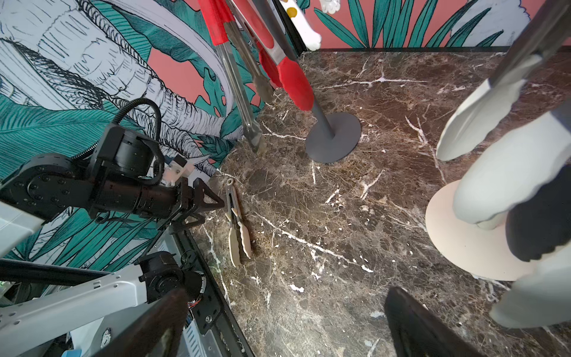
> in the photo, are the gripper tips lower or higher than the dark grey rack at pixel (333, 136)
Lower.
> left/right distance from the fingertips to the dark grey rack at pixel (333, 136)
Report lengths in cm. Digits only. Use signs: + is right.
12.1
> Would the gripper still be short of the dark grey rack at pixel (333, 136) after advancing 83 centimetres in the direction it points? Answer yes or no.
No.
